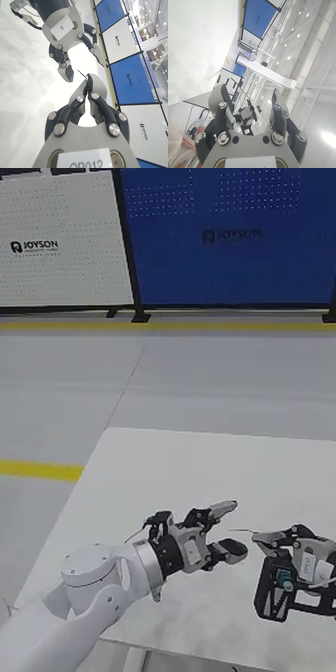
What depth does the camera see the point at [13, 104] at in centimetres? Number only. 22.0
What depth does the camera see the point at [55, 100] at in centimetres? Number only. 31.0
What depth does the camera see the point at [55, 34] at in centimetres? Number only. 12.5
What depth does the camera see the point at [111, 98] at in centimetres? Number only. 216.0
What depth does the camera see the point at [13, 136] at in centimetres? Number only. 20.8
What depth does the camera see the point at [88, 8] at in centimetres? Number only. 235.8
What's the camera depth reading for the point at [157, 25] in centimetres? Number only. 450.4
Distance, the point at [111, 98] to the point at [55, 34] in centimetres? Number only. 229.1
